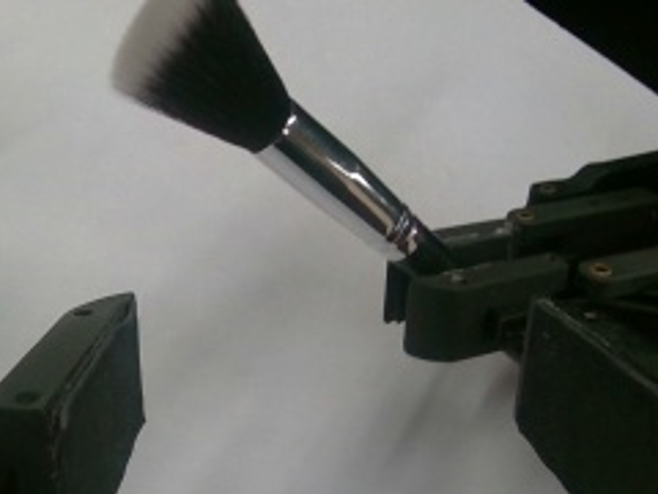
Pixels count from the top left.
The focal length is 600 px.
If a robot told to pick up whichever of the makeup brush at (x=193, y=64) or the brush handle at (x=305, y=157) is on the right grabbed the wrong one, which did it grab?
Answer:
the makeup brush
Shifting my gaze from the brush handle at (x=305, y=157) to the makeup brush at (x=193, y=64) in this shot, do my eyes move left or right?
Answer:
left
